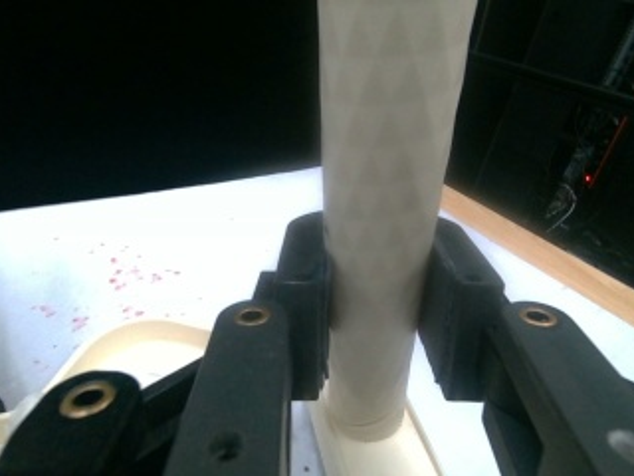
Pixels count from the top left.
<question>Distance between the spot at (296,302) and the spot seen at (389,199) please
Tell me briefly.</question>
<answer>Approximately 2.5 centimetres.</answer>
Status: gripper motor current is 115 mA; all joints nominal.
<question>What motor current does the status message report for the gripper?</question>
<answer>115 mA</answer>
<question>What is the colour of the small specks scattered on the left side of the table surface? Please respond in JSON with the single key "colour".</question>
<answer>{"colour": "red"}</answer>
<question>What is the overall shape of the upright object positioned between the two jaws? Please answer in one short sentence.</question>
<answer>The object is roughly cylindrical.</answer>
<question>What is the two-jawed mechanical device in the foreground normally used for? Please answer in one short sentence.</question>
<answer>It is normally used for grasping and holding objects.</answer>
